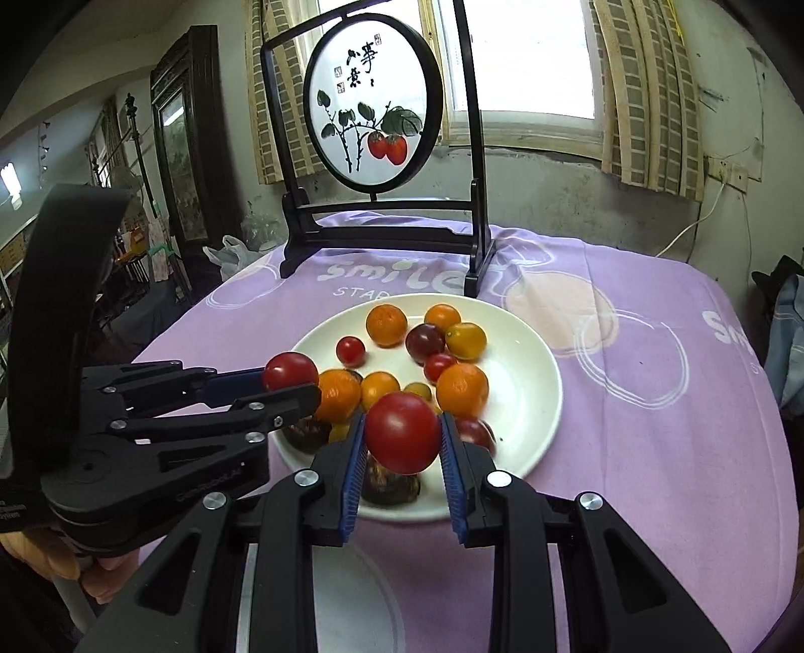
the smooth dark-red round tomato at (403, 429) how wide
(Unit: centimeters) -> Around 2.8 centimetres
